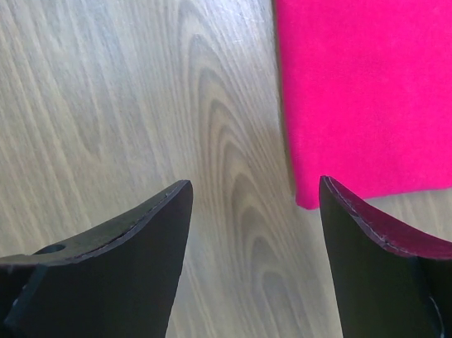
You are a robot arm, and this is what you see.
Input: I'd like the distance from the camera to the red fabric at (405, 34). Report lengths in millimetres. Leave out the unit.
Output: 195
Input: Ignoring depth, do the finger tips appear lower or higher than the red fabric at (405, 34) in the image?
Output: lower
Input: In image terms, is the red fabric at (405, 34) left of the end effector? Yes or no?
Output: no
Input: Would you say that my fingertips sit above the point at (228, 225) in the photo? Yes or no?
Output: yes
